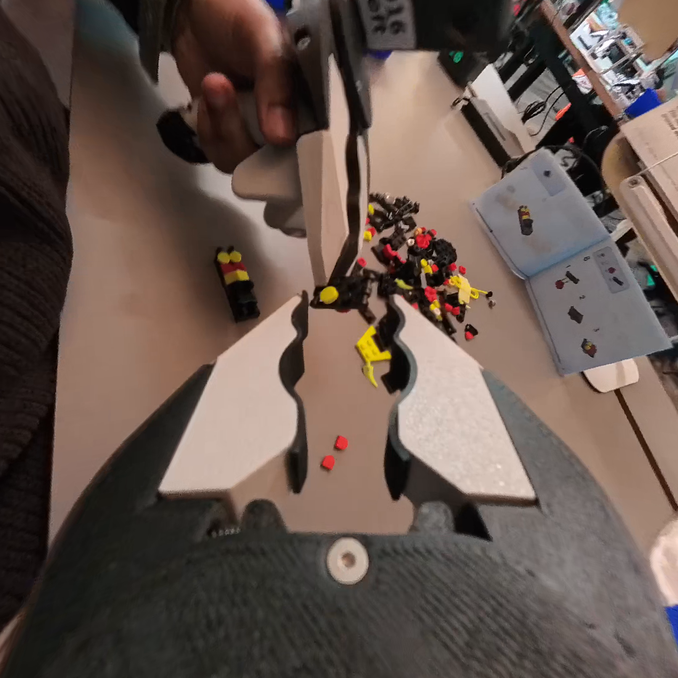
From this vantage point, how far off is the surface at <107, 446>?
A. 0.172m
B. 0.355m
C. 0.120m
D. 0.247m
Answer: A
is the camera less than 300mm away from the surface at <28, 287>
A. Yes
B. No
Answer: A
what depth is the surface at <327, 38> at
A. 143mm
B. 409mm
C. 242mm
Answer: A
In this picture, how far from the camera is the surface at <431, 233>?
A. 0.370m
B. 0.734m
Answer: A
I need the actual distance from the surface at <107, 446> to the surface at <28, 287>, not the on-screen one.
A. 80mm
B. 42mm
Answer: A
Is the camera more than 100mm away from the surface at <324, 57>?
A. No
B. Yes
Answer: B
